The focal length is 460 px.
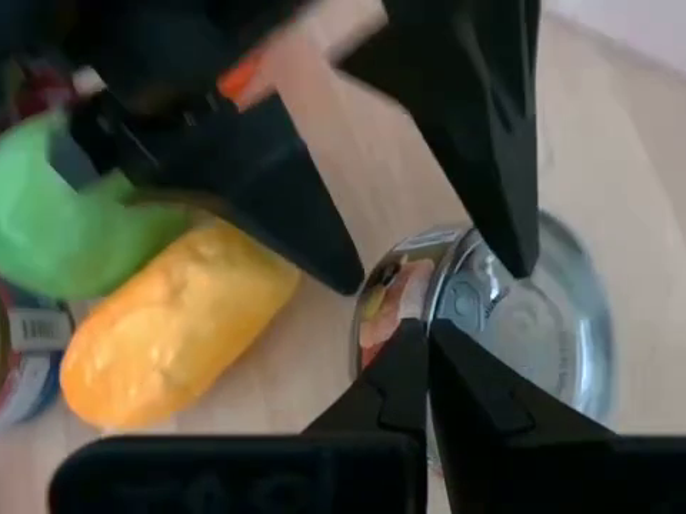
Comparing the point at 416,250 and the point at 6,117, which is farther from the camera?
the point at 6,117

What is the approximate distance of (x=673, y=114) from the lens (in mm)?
174

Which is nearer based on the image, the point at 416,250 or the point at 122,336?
the point at 416,250

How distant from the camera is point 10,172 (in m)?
0.188

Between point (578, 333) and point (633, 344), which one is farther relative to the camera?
point (633, 344)

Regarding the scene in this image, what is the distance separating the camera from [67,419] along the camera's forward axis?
25.3 cm

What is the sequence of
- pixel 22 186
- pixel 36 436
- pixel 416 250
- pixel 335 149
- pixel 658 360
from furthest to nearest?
pixel 36 436, pixel 335 149, pixel 22 186, pixel 658 360, pixel 416 250

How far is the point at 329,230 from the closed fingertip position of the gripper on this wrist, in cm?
6.3

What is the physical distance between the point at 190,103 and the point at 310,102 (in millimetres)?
105

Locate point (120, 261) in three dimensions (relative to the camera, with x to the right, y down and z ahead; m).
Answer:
(-0.093, 0.002, 0.200)

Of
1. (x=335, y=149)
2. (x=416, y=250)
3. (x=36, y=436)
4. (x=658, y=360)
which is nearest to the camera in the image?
(x=416, y=250)

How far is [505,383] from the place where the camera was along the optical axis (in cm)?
6.9

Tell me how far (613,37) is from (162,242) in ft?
0.703

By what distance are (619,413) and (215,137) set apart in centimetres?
17.3

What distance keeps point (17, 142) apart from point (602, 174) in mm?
234

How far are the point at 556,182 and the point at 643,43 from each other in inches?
2.69

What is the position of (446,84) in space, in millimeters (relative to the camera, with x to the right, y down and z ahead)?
(19, -31, 82)

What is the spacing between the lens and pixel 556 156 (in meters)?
0.187

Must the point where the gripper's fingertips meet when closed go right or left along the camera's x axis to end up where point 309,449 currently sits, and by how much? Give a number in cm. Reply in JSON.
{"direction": "left", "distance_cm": 2.1}

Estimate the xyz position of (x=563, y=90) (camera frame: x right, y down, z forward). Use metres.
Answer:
(0.094, -0.071, 0.190)

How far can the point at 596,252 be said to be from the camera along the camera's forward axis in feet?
0.578

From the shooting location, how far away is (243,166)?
0.481 feet

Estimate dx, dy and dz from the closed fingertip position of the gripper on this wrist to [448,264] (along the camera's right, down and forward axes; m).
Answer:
(0.008, -0.017, 0.007)

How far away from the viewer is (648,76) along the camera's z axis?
0.587ft

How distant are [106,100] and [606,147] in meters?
0.181

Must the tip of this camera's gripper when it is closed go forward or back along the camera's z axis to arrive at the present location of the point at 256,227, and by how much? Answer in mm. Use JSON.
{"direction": "forward", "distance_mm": 39}

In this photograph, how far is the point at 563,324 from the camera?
127 mm
